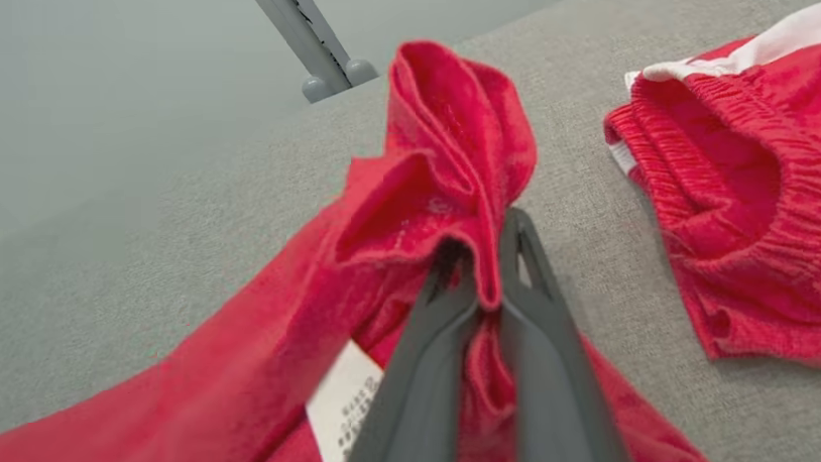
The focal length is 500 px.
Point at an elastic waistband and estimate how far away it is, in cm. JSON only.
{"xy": [813, 195], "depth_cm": 12.7}
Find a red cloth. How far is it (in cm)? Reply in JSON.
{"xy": [450, 120], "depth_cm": 11.5}
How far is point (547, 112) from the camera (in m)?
0.269
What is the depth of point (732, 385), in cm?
15.2
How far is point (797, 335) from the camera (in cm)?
14.0
